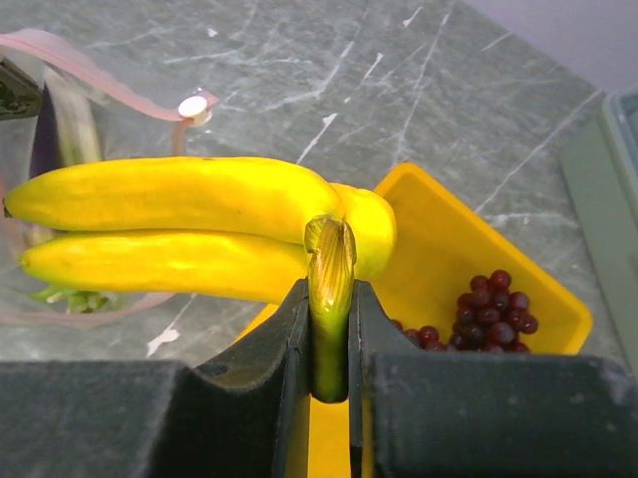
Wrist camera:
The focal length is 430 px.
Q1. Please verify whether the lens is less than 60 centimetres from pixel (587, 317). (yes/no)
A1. Yes.

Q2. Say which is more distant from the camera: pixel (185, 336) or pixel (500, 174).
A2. pixel (500, 174)

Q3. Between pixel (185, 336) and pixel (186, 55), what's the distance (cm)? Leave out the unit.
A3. 32.0

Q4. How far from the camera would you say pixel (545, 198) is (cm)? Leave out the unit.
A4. 50.7

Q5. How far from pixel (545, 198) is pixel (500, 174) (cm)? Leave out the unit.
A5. 6.3

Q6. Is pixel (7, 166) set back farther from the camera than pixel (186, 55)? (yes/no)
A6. No.

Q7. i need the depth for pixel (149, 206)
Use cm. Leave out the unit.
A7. 20.2

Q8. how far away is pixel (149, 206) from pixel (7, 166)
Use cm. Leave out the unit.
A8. 8.0

